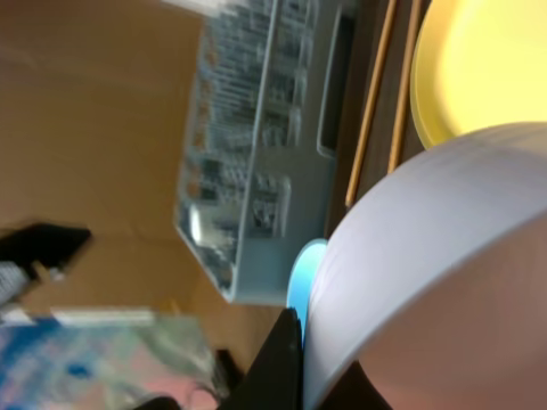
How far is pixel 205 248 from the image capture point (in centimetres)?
59.2

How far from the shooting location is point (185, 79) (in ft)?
3.223

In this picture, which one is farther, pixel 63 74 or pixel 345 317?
pixel 63 74

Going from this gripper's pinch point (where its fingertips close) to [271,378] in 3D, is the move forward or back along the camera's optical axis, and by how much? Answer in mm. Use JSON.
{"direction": "back", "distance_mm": 34}

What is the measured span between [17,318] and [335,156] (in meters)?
0.939

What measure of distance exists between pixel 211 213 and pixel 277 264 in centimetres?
21.5

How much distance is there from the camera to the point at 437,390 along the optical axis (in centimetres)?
12.3

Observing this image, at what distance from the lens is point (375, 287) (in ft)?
0.220

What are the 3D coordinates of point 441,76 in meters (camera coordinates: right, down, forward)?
(0.122, -0.093, 0.259)

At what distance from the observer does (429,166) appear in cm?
8.5

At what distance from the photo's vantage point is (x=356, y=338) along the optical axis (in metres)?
0.061

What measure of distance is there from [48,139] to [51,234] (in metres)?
0.605

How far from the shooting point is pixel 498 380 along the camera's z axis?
0.401ft

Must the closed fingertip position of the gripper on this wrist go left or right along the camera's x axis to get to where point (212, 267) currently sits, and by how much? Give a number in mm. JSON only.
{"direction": "left", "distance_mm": 86}

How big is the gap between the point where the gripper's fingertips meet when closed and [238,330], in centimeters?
59.4

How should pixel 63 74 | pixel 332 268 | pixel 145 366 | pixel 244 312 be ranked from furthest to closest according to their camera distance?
pixel 145 366 → pixel 63 74 → pixel 244 312 → pixel 332 268

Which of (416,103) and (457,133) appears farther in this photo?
(416,103)

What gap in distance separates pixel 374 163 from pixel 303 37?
15.0cm

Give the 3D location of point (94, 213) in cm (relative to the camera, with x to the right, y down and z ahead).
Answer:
(-44.2, 2.1, 94.9)

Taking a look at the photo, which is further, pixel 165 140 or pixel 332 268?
pixel 165 140

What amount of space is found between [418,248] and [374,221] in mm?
20

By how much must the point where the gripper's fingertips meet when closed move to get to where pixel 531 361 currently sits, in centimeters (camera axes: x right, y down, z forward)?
(8.2, 2.0, 2.5)

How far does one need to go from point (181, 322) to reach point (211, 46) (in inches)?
29.00

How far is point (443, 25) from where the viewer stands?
25.5 cm

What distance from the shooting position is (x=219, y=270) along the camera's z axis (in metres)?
0.483

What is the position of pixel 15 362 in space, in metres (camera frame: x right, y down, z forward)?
(-0.627, 0.385, 0.948)

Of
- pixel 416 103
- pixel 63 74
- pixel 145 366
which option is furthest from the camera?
pixel 145 366
